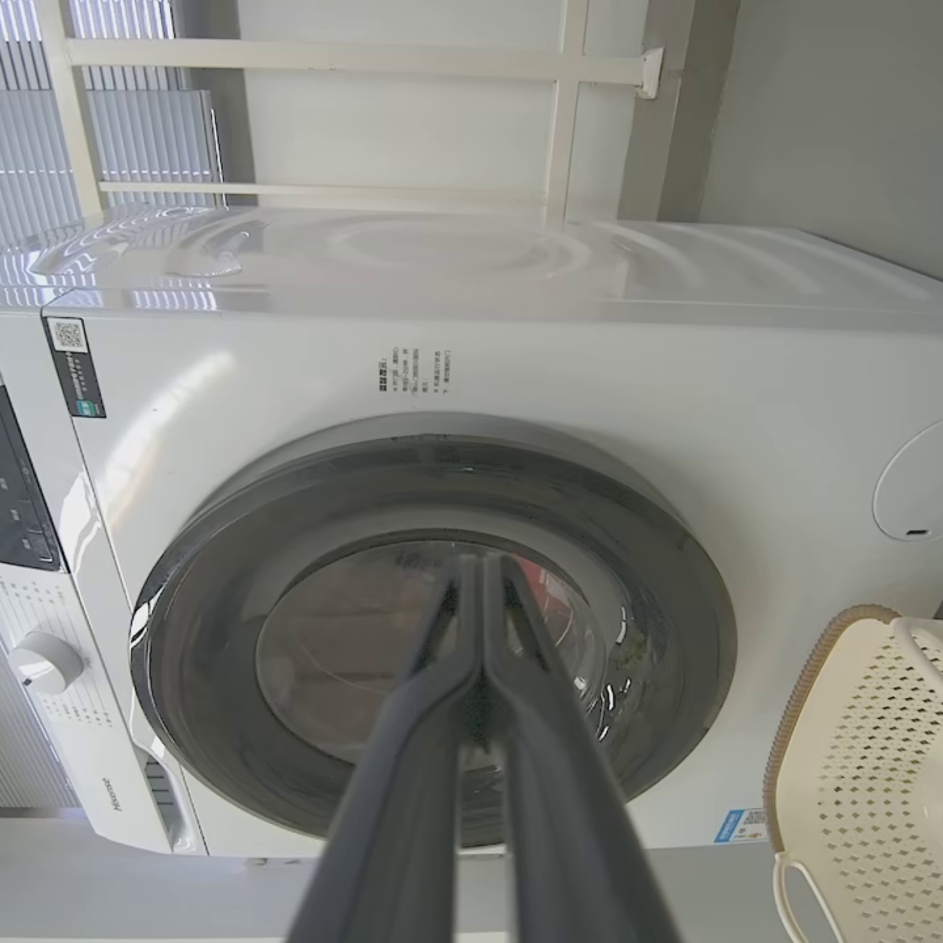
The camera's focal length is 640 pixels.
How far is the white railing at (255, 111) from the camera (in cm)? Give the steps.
Real size ≈ 75.2 cm
Endpoints: (59, 111), (576, 111)
Size in the image = 576 - 59 = 517 px
Distance from the camera = focal length × real size / size in the image = 640 × 75.2 / 517 = 93.1 cm
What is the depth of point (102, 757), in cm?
58.6
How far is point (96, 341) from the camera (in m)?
0.379
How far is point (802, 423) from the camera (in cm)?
42.2
